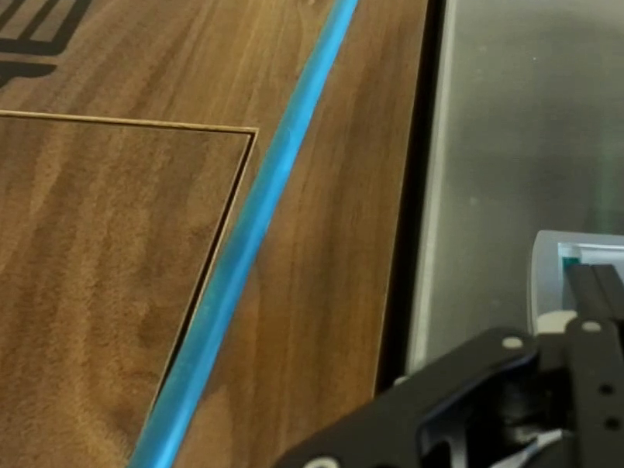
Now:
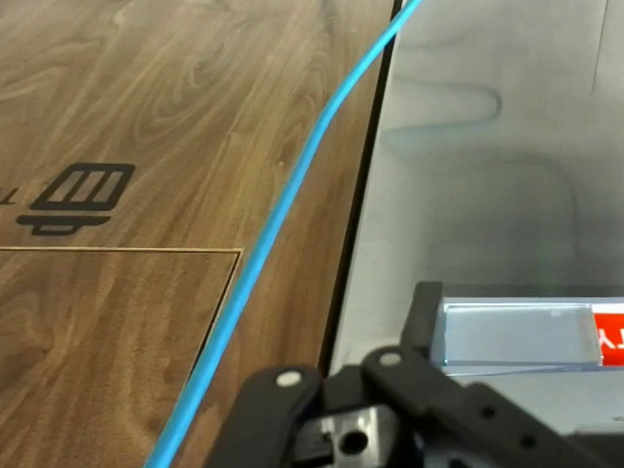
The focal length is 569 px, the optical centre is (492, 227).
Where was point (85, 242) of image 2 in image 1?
[17, 104]
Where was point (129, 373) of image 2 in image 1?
[82, 325]
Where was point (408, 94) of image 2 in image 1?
out of view
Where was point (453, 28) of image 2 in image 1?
out of view
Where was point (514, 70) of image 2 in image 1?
out of view
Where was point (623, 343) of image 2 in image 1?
out of view
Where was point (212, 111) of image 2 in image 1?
out of view
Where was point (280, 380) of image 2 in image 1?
on the gripper
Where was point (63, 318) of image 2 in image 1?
out of view
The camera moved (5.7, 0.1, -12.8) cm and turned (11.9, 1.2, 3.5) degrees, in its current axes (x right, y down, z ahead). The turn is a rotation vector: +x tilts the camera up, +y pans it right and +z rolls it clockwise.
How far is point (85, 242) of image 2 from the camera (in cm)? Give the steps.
Match in image 1: (17, 104)
Lens distortion: small
With the camera's turn undone = (17, 104) rotated by (-11.9, -1.2, -3.5) degrees = (2, 252)
Shift in x = 2 - 85 = -83 px
Pixels from centre = 2 - 492 = -490 px
Depth = (focal length * move right - pixels from centre * move ahead) / shift = (569 * 5.7 - (-490) * (-12.8)) / (-83) = (3243.3 - 6272) / (-83) = -3028.7 / (-83) = 36.5 cm
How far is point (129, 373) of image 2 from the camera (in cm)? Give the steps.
Match in image 1: (82, 325)
Lens distortion: small
With the camera's turn undone = (82, 325) rotated by (-11.9, -1.2, -3.5) degrees = (47, 484)
Shift in y = 484 - 373 = 111 px
Pixels from centre = 484 - 227 = 257 px
Depth = (focal length * move down - pixels from centre * move ahead) / shift = (569 * 0.1 - 257 * (-12.8)) / 111 = (56.9 - (-3289.6)) / 111 = 3346.5 / 111 = 30.1 cm
